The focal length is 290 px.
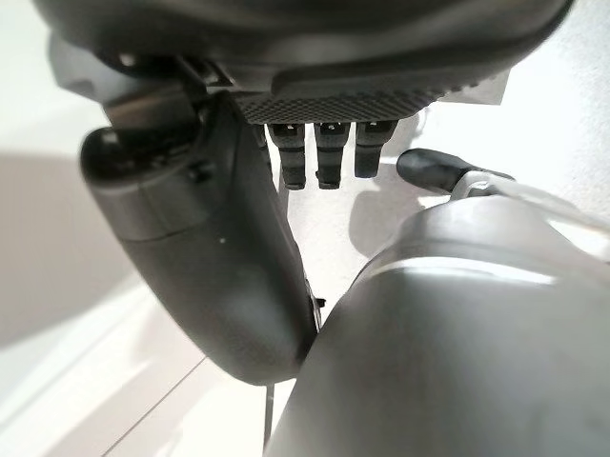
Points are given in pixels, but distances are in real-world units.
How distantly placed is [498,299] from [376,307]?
0.03 m

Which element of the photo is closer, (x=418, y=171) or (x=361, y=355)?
(x=361, y=355)

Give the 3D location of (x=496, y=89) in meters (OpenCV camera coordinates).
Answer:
(0.296, -0.228, 0.446)

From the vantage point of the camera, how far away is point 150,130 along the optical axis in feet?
0.16

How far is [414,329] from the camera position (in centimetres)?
7.0

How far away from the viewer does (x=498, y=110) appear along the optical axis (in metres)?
0.54

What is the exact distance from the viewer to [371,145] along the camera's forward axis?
0.15m

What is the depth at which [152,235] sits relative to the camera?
54mm

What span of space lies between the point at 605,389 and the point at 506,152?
63.2cm

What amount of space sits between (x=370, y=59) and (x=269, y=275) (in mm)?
47

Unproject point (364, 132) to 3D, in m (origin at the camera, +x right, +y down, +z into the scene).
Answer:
(0.029, -0.051, 0.140)

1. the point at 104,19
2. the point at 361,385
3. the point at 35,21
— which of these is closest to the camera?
the point at 104,19

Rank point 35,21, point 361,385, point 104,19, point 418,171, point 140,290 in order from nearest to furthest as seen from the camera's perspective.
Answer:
point 104,19, point 361,385, point 35,21, point 140,290, point 418,171

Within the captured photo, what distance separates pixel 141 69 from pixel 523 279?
0.294ft

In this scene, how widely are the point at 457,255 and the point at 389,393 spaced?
5.8 centimetres

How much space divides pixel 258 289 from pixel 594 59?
0.73 m

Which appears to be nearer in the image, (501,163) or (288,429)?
(288,429)

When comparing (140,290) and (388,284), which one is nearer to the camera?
(388,284)

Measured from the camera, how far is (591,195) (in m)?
0.54

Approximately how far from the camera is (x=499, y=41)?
0.05m

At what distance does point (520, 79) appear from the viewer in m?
0.52

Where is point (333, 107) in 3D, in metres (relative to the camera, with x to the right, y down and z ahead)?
(0.007, -0.032, 0.071)

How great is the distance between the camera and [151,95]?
0.05 metres
